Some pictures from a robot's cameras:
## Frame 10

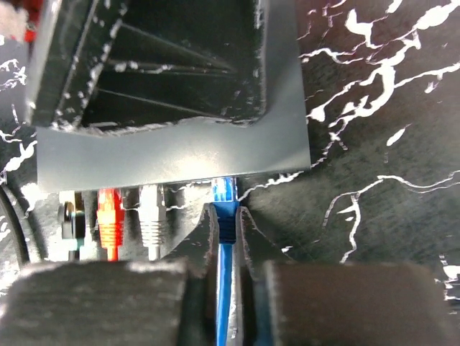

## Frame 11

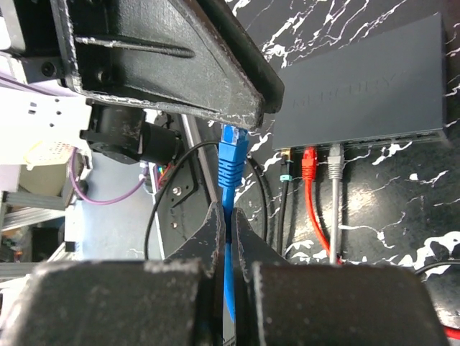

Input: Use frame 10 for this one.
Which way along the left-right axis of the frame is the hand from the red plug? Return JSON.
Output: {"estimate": "right"}
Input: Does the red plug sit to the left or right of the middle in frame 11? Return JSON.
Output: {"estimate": "right"}
